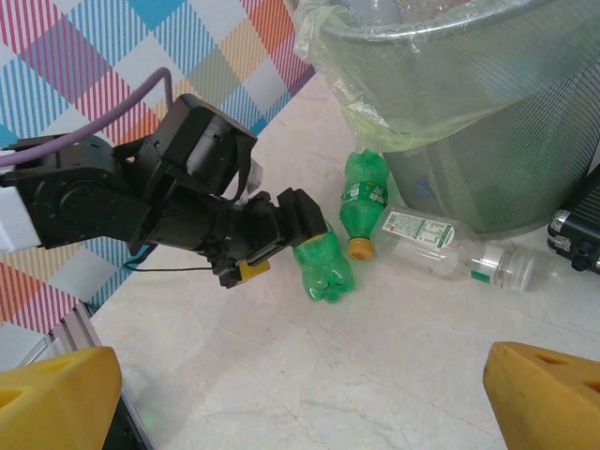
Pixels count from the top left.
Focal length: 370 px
How far away does point (x=518, y=319) sit from the point where this was shot?
a) 126.9 cm
b) 68.2 cm
c) 36.6 cm
d) 236.5 cm
=> c
Quick one: depth of point (x=457, y=144)?
a) 30.6 cm
b) 14.1 cm
=> a
Looking at this photo, what's the depth of point (x=197, y=422)?
a) 96.8 cm
b) 437.2 cm
c) 205.7 cm
d) 45.5 cm
=> d
